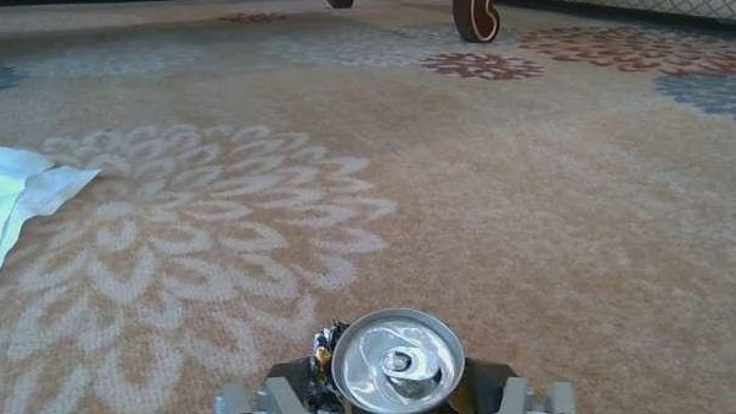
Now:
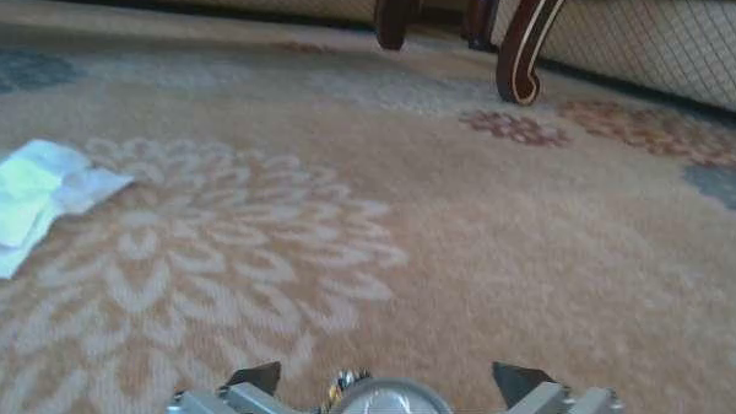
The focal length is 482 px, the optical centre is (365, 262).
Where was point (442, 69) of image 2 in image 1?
[397, 19]
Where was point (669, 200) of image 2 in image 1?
[646, 113]
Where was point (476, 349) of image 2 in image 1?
[479, 283]
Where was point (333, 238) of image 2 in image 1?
[316, 200]
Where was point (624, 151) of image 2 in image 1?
[595, 72]
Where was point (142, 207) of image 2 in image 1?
[114, 198]
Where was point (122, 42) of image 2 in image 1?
[61, 38]
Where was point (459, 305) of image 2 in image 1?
[455, 244]
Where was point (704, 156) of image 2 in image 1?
[674, 66]
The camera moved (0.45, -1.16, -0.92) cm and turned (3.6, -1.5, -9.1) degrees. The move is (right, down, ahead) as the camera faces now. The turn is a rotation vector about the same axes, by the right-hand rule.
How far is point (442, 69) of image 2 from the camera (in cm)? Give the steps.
Same point in image 1: (397, 19)
Lens distortion: small
Corrected for the turn = (397, 19) rotated by (-3.6, 1.5, 9.1) degrees = (443, 64)
Parallax in y = 64 - 69 = -5 px, too small to triangulate
Estimated depth ≈ 135.8 cm
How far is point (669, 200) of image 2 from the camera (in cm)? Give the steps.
Same point in image 1: (646, 113)
Lens distortion: small
Corrected for the turn = (646, 113) rotated by (-3.6, 1.5, 9.1) degrees = (677, 190)
Parallax in y = 190 - 200 = -10 px
Pixels from centre = 190 - 262 = -72 px
Depth = (focal length * move down - pixels from centre * move ahead) / parallax = (482 * (-1.16) - (-72) * (-0.92)) / (-10) = (-559.12 - 66.24) / (-10) = -625.36 / (-10) = 62.5 cm
